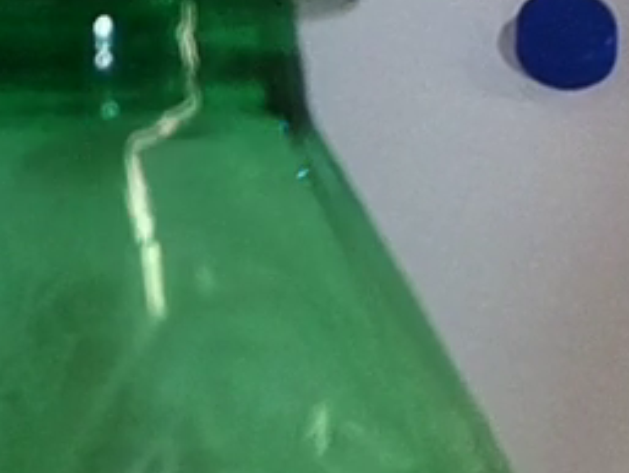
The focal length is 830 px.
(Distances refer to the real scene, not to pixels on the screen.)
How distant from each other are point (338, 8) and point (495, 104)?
2.57 inches

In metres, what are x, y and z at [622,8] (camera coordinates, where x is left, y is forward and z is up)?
(-0.095, 0.239, 0.070)

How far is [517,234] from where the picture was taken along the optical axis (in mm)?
211

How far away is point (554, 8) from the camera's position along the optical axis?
0.231 metres

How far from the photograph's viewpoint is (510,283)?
0.205 m

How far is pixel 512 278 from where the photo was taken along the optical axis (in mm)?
206

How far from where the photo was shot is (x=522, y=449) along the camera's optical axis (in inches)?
7.28

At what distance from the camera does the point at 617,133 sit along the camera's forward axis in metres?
0.219

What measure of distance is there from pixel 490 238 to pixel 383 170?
0.036 m

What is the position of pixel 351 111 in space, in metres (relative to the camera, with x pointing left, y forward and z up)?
(-0.011, 0.240, 0.036)

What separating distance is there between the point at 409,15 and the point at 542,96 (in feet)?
0.166

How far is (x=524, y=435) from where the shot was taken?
0.613 ft

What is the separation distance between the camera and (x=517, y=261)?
0.208 meters

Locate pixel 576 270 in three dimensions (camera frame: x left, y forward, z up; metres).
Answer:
(-0.066, 0.203, -0.008)

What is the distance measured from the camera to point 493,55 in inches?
9.43
